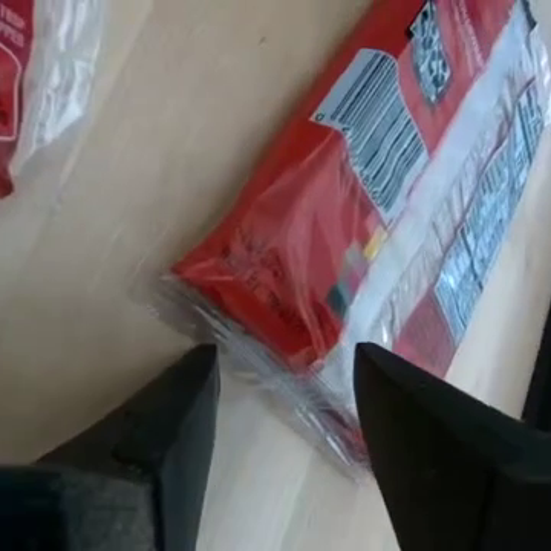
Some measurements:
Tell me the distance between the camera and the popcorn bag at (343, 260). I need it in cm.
The camera is 11.6 cm from the popcorn bag at (343, 260).

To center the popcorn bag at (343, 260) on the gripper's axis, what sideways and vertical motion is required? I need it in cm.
About 1.5 cm to the right and 1.9 cm up.

